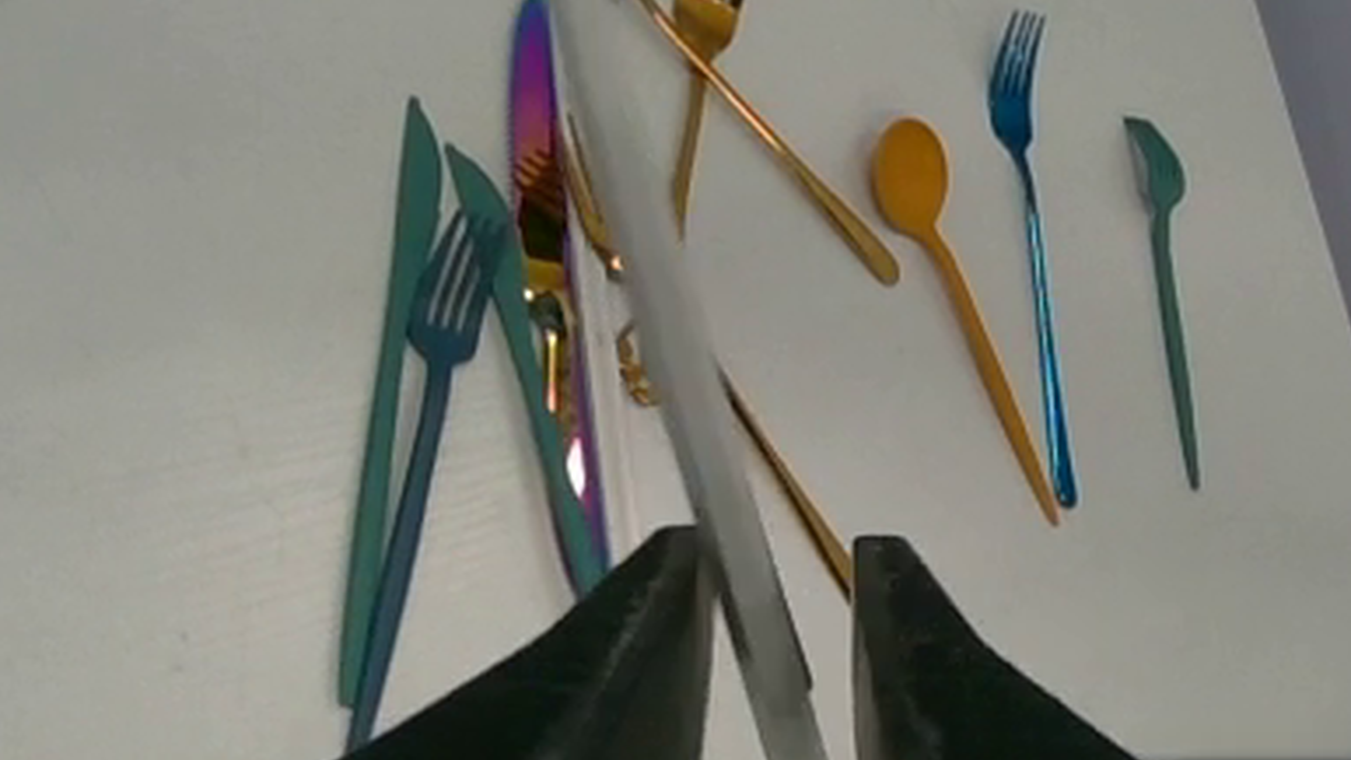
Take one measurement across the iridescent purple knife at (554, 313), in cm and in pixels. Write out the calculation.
Physical size ~ 16.0 cm
Edges: (521, 13), (574, 487)
Apparent size = sqrt((574 - 521)**2 + (487 - 13)**2) = 477 px
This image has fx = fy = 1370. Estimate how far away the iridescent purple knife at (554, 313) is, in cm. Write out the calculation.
Distance = focal length * physical size / apparent size = 1370 * 16.0 / 477 = 46.0 cm
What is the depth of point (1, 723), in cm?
33.7
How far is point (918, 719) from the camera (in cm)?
9.1
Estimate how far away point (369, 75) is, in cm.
42.7
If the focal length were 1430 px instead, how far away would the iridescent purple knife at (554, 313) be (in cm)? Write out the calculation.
Distance = focal length * physical size / apparent size = 1430 * 16.0 / 477 = 48.0 cm
